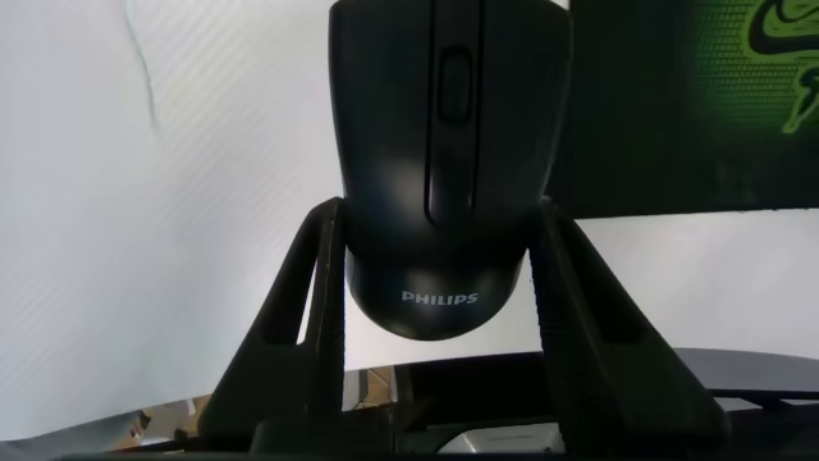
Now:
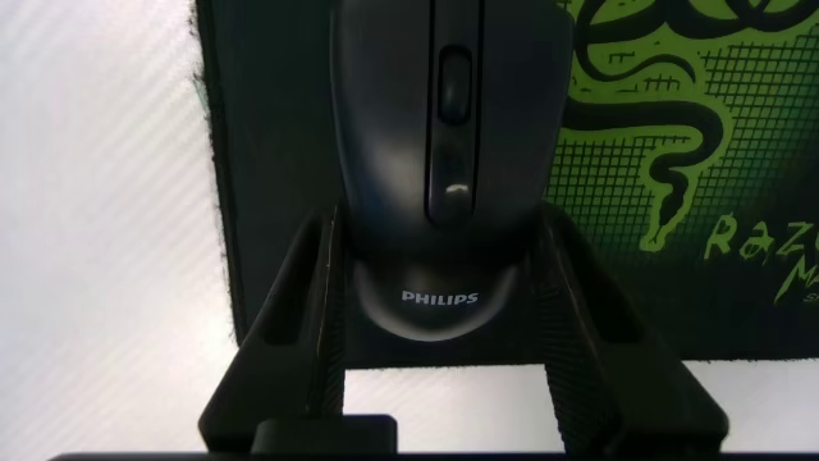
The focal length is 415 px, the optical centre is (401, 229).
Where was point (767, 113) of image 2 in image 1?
out of view
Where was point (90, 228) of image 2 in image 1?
hidden
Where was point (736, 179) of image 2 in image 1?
out of view
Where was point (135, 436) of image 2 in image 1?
hidden
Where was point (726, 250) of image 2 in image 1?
out of view
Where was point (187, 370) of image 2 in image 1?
hidden
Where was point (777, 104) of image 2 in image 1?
out of view
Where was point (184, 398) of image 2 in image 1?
hidden
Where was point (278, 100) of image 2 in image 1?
[604, 40]
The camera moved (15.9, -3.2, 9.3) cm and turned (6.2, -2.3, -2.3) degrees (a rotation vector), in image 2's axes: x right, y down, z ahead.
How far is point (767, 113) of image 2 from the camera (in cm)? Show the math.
Same point in image 1: out of view, so can't triangulate
Estimated depth ≈ 14.3 cm
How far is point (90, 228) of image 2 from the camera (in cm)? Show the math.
Same point in image 1: hidden, so can't triangulate
Estimated depth ≈ 14.0 cm
